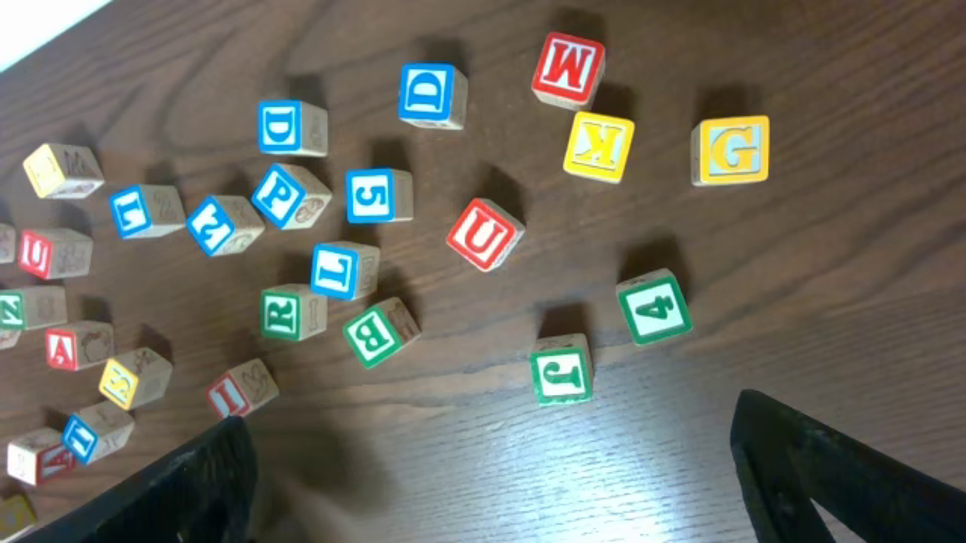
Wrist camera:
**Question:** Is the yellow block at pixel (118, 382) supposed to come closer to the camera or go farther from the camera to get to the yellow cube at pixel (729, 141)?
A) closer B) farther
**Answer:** A)

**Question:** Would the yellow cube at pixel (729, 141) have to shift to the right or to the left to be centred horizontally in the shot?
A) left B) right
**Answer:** A)

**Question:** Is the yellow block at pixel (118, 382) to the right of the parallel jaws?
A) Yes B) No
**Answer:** B)

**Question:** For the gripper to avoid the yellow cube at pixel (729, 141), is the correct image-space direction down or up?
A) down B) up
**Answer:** A)

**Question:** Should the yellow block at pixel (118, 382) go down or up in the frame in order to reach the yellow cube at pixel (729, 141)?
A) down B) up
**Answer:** B)

